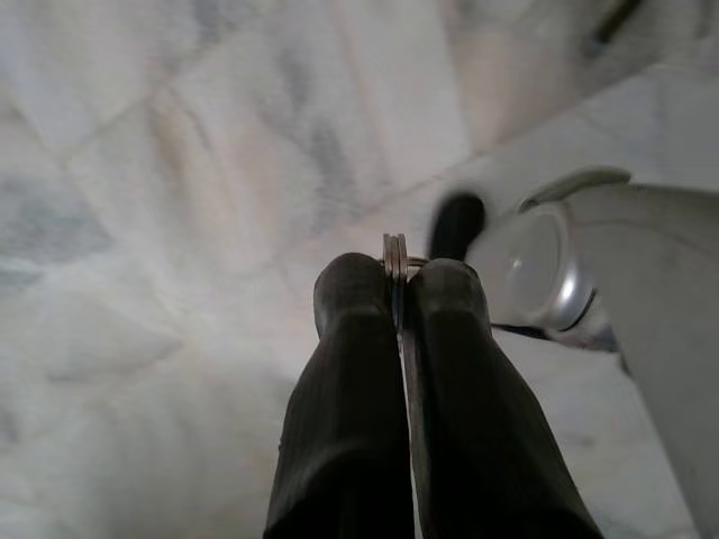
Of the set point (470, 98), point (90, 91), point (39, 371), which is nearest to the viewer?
point (470, 98)

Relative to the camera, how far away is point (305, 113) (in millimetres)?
642

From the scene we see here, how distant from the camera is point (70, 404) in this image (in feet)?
2.82

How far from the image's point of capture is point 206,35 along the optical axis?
2.076 ft

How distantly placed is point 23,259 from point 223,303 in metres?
0.35

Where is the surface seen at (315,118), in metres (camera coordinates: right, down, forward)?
(-0.066, -0.212, 0.641)

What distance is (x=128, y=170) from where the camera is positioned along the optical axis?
0.69 m

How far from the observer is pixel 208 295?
0.73 m

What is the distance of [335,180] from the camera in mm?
659

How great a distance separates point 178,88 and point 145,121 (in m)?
0.07

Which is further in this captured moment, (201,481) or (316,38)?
(201,481)

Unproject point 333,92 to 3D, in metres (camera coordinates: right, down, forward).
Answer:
(-0.040, -0.244, 0.630)

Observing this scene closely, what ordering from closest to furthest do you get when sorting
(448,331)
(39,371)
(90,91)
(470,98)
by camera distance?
(448,331) → (470,98) → (90,91) → (39,371)

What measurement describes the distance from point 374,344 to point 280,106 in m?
0.63

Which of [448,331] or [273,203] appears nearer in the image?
[448,331]

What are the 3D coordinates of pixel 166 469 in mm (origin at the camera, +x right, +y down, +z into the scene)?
(-374, 384, 876)

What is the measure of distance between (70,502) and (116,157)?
0.70 meters

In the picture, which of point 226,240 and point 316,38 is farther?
point 226,240

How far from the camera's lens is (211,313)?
73.9 cm

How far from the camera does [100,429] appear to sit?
2.841 feet

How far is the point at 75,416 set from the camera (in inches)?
34.09

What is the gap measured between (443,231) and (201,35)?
433 mm

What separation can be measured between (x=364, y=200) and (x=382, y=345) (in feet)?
1.97
